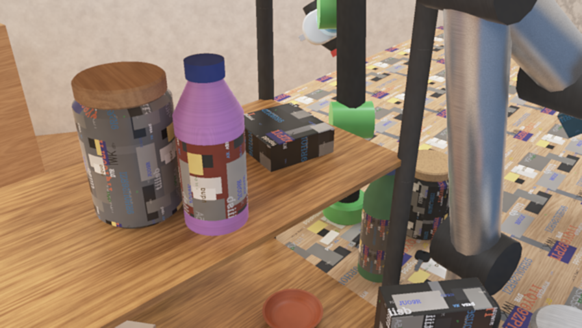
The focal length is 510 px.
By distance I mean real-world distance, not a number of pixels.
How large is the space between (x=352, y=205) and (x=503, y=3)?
1.620ft

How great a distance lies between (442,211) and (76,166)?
514 millimetres

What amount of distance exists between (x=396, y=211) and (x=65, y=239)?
1.099ft

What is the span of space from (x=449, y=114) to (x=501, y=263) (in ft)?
0.65

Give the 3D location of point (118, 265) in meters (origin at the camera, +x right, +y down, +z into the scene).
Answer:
(-0.131, 0.077, 0.388)

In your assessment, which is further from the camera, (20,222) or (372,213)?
(372,213)

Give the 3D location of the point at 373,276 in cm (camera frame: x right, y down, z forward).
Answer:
(11.4, 15.6, 70.8)

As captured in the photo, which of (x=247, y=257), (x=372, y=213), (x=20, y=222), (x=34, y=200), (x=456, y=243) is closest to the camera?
(x=20, y=222)

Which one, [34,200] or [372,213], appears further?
[372,213]

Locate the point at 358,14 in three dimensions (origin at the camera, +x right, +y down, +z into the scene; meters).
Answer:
(0.098, -0.215, 0.734)

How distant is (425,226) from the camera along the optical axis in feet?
2.54

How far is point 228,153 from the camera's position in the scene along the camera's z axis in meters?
0.39

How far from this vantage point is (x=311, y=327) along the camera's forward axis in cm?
61.4

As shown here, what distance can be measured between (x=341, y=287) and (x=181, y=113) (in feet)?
1.33

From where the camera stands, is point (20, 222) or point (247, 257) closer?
point (20, 222)

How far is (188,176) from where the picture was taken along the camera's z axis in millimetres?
398

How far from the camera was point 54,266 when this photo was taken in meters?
0.39

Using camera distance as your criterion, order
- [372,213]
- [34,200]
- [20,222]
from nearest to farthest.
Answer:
[20,222]
[34,200]
[372,213]

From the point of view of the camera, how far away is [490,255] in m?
0.55

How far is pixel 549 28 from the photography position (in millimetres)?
404

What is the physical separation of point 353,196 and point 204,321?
1.016 feet

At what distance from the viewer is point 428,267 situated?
74.1 centimetres

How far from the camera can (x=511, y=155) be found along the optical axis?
3.399ft
